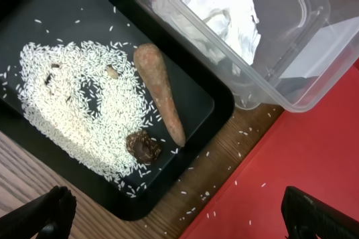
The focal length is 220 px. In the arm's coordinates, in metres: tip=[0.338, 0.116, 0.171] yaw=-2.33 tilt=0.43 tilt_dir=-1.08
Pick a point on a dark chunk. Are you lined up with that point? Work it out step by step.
Dark chunk: pixel (143, 145)
Spot straight below the gripper: (156, 141)
Error right in the picture ~ -0.016 m
Error up in the picture ~ -0.002 m
Picture right, in the arm's axes = (cos(yaw), sin(yaw)) = (cos(-2.33), sin(-2.33)) = (-0.688, -0.725)
Picture up, in the arm's axes = (-sin(yaw), cos(yaw)) = (0.725, -0.688)
Move = error right * picture right + error up * picture up = -0.016 * (-0.688, -0.725) + (-0.002) * (0.725, -0.688) = (0.010, 0.013) m
Goal = tip + move = (0.338, 0.116) + (0.010, 0.013) = (0.348, 0.129) m
Distance to move = sqrt(0.010**2 + 0.013**2) = 0.016 m
Lined up (within 0.02 m)? 0.016 < 0.02, so yes
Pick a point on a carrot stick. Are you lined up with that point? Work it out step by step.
Carrot stick: pixel (161, 90)
Spot straight below the gripper: (156, 141)
Error right in the picture ~ 0.004 m
Error up in the picture ~ 0.061 m
Picture right, in the arm's axes = (cos(yaw), sin(yaw)) = (cos(-2.33), sin(-2.33)) = (-0.688, -0.725)
Picture up, in the arm's axes = (-sin(yaw), cos(yaw)) = (0.725, -0.688)
Move = error right * picture right + error up * picture up = 0.004 * (-0.688, -0.725) + 0.061 * (0.725, -0.688) = (0.041, -0.045) m
Goal = tip + move = (0.338, 0.116) + (0.041, -0.045) = (0.379, 0.071) m
Distance to move = sqrt(0.041**2 + (-0.045)**2) = 0.061 m
Lined up (within 0.02 m)? 0.061 >= 0.02, so no
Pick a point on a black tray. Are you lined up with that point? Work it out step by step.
Black tray: pixel (4, 40)
Spot straight below the gripper: (156, 141)
Error right in the picture ~ -0.170 m
Error up in the picture ~ 0.114 m
Picture right, in the arm's axes = (cos(yaw), sin(yaw)) = (cos(-2.33), sin(-2.33)) = (-0.688, -0.725)
Picture up, in the arm's axes = (-sin(yaw), cos(yaw)) = (0.725, -0.688)
Move = error right * picture right + error up * picture up = -0.170 * (-0.688, -0.725) + 0.114 * (0.725, -0.688) = (0.200, 0.045) m
Goal = tip + move = (0.338, 0.116) + (0.200, 0.045) = (0.538, 0.161) m
Distance to move = sqrt(0.200**2 + 0.045**2) = 0.205 m
Lined up (within 0.02 m)? 0.205 >= 0.02, so no
